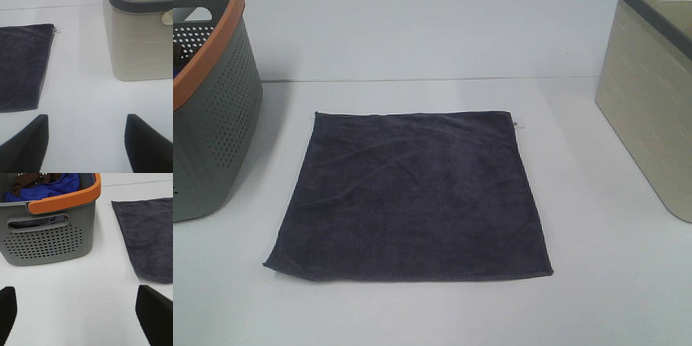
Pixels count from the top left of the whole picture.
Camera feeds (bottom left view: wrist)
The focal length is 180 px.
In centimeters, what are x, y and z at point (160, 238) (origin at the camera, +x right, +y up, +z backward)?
(20.3, 5.7, -50.1)

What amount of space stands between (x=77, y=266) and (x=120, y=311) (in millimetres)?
146

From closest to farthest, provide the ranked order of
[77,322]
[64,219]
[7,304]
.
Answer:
[7,304] → [77,322] → [64,219]

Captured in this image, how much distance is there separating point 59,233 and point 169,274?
26.9 centimetres

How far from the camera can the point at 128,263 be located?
451 millimetres

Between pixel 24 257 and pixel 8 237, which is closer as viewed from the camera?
pixel 8 237

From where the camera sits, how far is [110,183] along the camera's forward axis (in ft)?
2.313

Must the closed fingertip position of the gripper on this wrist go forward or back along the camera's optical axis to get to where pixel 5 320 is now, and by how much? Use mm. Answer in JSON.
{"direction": "back", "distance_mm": 19}

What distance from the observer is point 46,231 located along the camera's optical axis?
1.181 ft

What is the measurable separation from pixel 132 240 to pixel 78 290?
8.30 inches

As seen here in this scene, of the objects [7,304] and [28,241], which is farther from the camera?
[28,241]

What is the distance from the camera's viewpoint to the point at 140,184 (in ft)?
2.267

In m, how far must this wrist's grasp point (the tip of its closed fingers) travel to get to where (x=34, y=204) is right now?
0.229

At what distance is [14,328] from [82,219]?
25.7 cm

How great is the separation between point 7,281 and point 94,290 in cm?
20.9

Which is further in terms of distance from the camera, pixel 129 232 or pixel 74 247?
pixel 129 232

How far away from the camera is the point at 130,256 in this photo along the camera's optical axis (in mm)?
463

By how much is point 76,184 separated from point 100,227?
16.0 centimetres

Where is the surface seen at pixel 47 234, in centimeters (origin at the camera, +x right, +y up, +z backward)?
(-8.3, 5.2, -36.8)

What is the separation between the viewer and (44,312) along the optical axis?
14.67 inches

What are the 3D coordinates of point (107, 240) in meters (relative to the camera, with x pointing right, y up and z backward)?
(0.059, 0.055, -0.505)

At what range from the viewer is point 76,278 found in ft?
1.391

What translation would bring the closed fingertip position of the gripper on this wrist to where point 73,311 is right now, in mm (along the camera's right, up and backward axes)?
(-20, -82, -251)

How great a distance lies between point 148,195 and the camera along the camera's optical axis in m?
0.640

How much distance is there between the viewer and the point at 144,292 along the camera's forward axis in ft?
0.367

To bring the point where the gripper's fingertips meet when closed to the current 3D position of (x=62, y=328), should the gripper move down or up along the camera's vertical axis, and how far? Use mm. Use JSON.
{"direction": "down", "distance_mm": 108}

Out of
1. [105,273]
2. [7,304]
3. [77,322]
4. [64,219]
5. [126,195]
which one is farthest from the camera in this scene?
[126,195]
